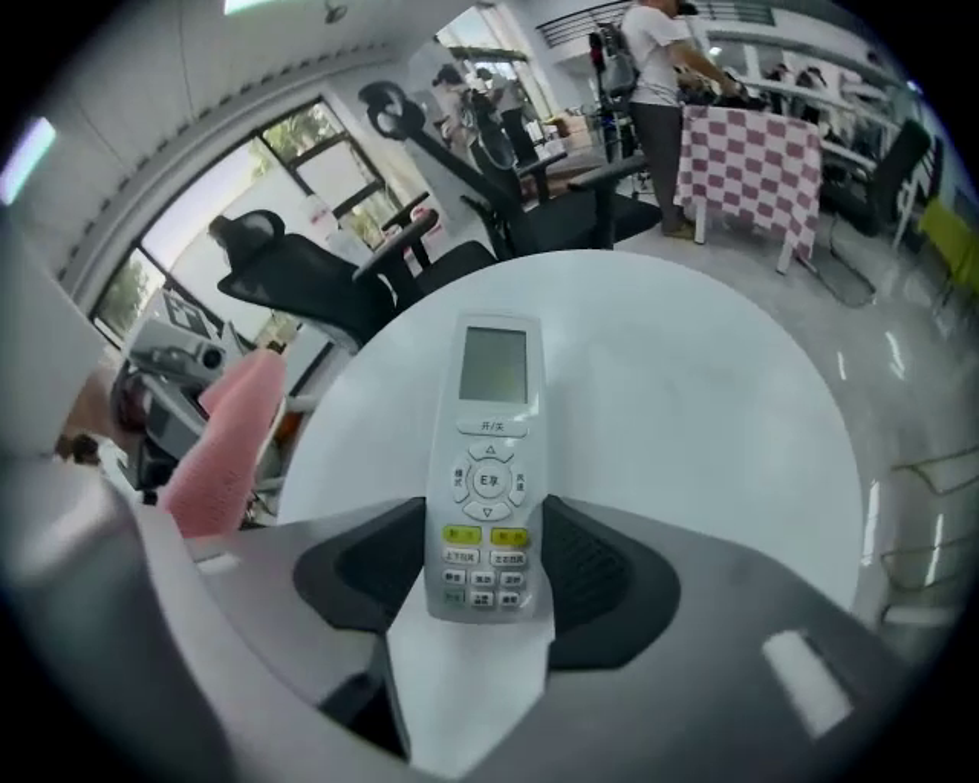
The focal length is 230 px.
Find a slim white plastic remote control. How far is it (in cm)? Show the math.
Position in the image: (487, 468)
Edges: (430, 467), (545, 469)
Size in the image = sqrt((545 - 430)**2 + (469 - 467)**2) = 115 px
Actual size ~ 4.8 cm
Depth = focal length * actual size / size in the image = 230 * 4.8 / 115 = 9.6 cm
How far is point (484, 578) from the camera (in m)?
0.08
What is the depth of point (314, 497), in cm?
20.3
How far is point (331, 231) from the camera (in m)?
1.62
